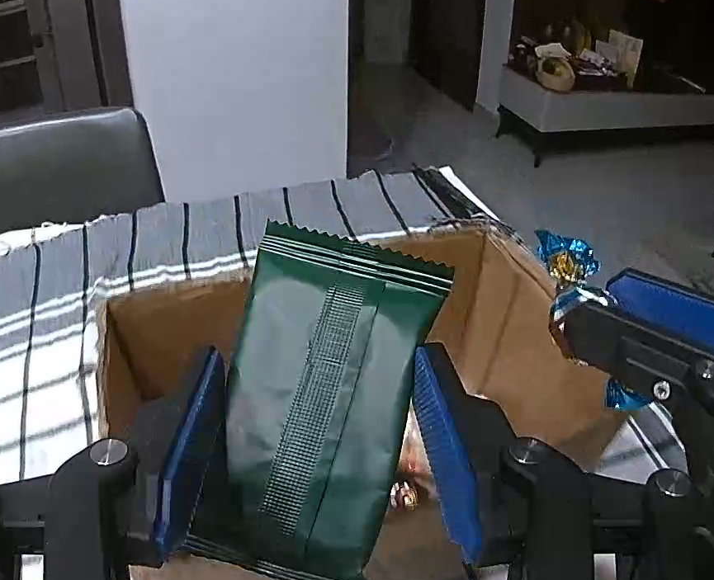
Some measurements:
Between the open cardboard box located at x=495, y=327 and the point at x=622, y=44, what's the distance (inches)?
About 98.2 inches.
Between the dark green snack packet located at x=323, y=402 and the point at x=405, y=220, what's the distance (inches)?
About 18.7 inches.
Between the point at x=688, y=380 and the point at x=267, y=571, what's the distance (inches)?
About 4.3 inches.
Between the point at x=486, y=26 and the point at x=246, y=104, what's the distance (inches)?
About 67.7 inches.
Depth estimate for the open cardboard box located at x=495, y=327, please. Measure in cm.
Estimated at 32.4 centimetres.
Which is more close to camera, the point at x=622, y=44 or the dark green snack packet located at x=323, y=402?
The dark green snack packet located at x=323, y=402 is closer to the camera.
